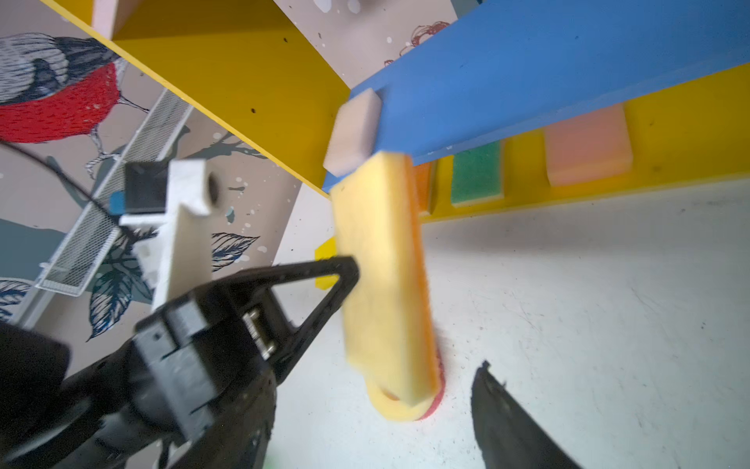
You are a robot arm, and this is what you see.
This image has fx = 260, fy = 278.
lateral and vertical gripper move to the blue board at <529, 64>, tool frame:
right by 148mm, then up by 107mm
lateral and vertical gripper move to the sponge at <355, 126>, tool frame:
left by 21mm, then up by 45mm
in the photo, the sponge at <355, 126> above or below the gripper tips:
above
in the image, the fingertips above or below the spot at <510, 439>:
above
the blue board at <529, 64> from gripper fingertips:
286mm
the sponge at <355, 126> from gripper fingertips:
325mm
